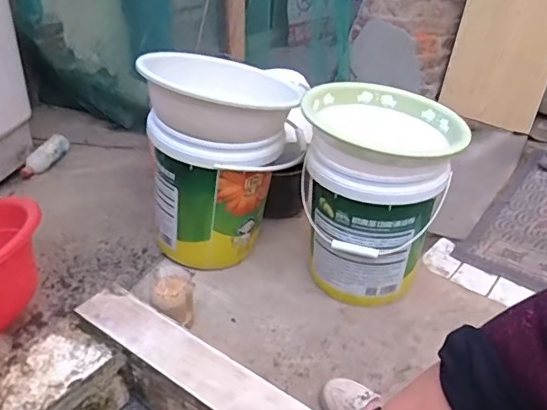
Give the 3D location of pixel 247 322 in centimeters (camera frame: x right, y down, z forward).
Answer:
(-5.8, 26.6, 117.0)

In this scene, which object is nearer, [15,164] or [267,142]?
[267,142]

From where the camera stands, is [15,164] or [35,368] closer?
[35,368]

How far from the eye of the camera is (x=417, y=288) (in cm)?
124.7

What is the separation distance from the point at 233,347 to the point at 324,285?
0.26m

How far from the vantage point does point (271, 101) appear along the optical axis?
1103 mm

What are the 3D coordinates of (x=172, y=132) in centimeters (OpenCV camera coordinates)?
(-21.4, -15.4, 110.4)

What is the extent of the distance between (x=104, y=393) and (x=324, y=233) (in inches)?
21.28

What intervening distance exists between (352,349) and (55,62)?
1404 mm

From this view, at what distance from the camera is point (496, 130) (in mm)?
2033

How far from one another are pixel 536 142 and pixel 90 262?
5.432 feet

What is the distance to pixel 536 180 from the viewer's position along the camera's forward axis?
5.633 feet

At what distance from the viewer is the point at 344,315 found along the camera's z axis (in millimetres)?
1182

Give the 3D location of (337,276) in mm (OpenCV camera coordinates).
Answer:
(149, 165, 1182)

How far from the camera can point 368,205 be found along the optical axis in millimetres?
1040

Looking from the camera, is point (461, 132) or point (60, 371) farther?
point (461, 132)

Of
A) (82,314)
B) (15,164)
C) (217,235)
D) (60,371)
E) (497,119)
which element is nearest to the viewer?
(60,371)

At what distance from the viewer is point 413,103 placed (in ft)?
3.91

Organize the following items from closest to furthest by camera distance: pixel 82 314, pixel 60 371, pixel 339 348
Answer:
pixel 60 371 → pixel 82 314 → pixel 339 348

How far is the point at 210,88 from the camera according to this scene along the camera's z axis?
107.6 cm

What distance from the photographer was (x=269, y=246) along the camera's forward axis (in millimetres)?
1377

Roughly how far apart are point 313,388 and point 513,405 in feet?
2.60

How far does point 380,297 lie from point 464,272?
0.978 ft
